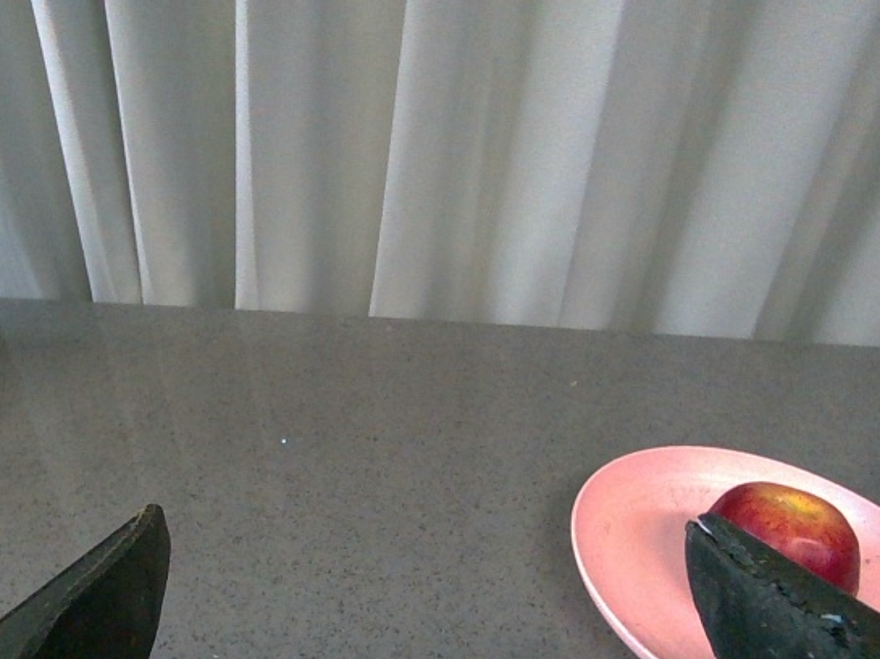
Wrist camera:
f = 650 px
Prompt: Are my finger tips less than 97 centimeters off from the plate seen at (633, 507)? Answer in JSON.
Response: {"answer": true}

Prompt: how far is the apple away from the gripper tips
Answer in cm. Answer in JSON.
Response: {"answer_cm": 34.1}

